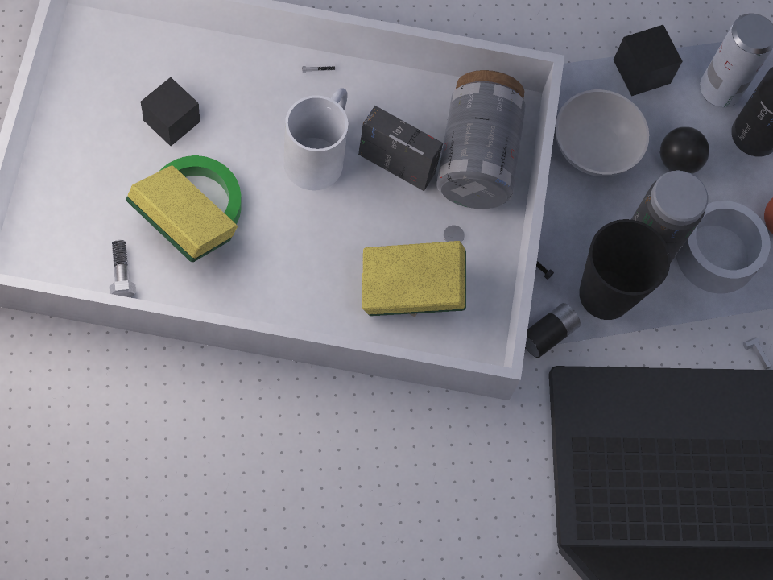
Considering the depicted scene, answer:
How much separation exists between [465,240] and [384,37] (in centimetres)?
25.5

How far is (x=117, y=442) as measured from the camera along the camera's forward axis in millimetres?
1514

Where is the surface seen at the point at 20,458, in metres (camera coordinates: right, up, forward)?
(-0.386, -0.178, 1.499)

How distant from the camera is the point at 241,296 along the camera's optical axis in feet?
5.192

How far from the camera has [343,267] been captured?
1.605m

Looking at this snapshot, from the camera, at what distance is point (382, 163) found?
1642mm

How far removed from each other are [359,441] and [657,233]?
0.392 meters

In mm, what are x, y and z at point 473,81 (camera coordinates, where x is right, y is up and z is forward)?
(99, 237, 1622)

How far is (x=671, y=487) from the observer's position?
1.536m

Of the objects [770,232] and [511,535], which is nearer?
[511,535]

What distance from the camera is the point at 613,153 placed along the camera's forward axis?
66.38 inches

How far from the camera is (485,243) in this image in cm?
163.1

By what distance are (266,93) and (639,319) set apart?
1.669 ft

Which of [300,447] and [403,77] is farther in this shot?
[403,77]

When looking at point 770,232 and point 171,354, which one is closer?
point 171,354

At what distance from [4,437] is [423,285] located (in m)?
0.475

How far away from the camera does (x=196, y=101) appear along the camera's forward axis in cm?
161.3
